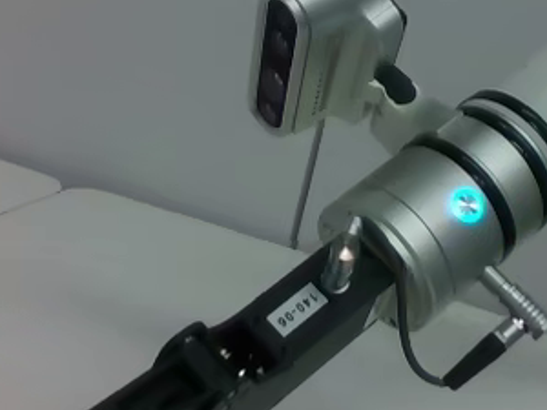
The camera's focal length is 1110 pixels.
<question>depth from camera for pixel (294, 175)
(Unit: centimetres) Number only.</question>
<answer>87.9</answer>
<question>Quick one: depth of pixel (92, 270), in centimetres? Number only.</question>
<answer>73.2</answer>
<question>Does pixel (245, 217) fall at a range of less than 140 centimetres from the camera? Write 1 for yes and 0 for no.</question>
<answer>1</answer>
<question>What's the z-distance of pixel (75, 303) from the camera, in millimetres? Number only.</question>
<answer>676</answer>
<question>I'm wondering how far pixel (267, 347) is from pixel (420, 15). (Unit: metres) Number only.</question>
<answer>0.470</answer>
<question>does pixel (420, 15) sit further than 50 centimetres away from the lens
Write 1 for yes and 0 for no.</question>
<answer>1</answer>
